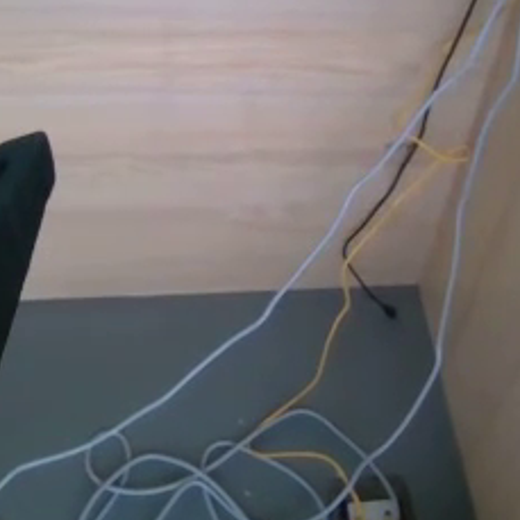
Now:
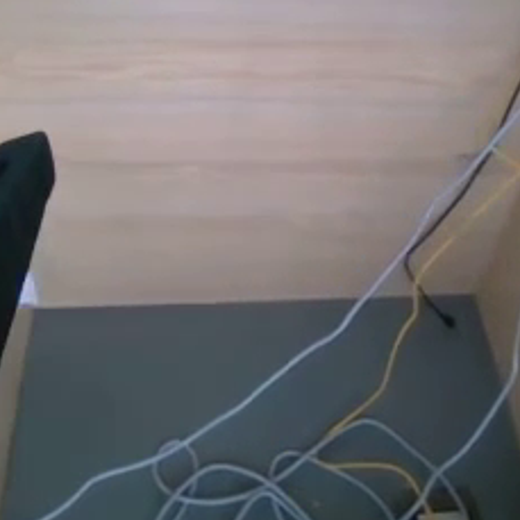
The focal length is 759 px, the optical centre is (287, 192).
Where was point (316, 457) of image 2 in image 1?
[249, 447]
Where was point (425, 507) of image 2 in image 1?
[353, 495]
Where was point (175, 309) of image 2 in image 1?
[116, 301]
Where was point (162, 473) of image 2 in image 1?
[94, 463]
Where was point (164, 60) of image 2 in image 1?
[80, 49]
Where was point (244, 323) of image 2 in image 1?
[183, 314]
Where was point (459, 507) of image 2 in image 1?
[390, 495]
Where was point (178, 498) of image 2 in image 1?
[108, 488]
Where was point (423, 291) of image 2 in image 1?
[362, 282]
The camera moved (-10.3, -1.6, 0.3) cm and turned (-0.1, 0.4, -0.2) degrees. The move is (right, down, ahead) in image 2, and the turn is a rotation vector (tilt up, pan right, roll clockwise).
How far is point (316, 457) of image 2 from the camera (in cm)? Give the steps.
Match in image 1: (249, 447)
Lens distortion: small
Without the rotation = (249, 447) rotated by (0.1, -0.4, 0.2) degrees = (243, 445)
Disparity in x = 243 - 316 = -73 px
Pixels from centre = 243 - 287 = -44 px
Depth = (focal length * move right - pixels from centre * move ahead) / disparity = (759 * (-10.3) - (-44) * 0.3) / (-73) = (-7817.7 - (-13.2)) / (-73) = -7804.5 / (-73) = 106.9 cm
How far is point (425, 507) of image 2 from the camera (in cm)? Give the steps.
Match in image 1: (353, 495)
Lens distortion: small
Without the rotation = (353, 495) rotated by (0.1, -0.4, 0.2) degrees = (347, 494)
Disparity in x = 347 - 425 = -78 px
Pixels from centre = 347 - 287 = 60 px
Depth = (focal length * move right - pixels from centre * move ahead) / disparity = (759 * (-10.3) - 60 * 0.3) / (-78) = (-7817.7 - 18) / (-78) = -7835.7 / (-78) = 100.5 cm
